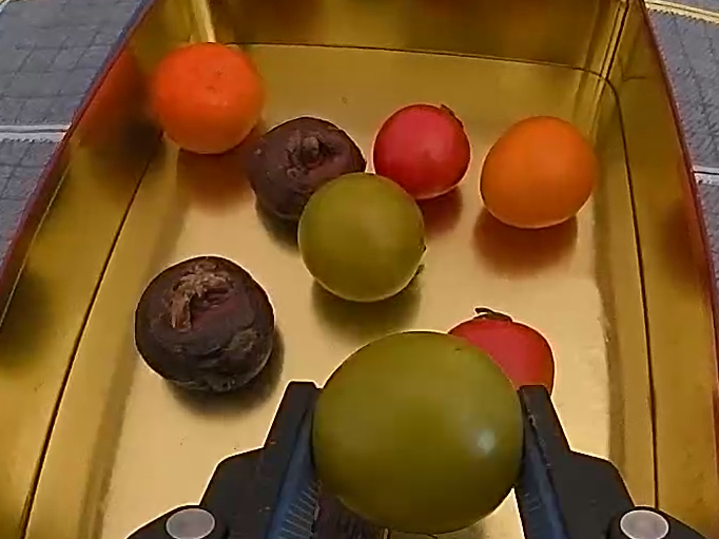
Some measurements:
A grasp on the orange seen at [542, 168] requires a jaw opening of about 0.036m.
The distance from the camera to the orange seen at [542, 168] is 0.192m.
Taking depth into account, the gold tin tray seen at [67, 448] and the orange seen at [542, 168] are 0.165m apart.
